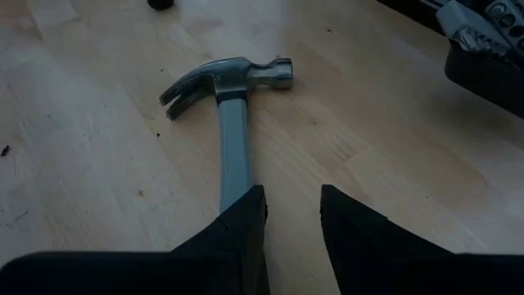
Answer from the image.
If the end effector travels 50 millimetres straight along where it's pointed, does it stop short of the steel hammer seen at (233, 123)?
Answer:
yes
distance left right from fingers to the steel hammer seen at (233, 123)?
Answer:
Should be 0.034 metres to the left.
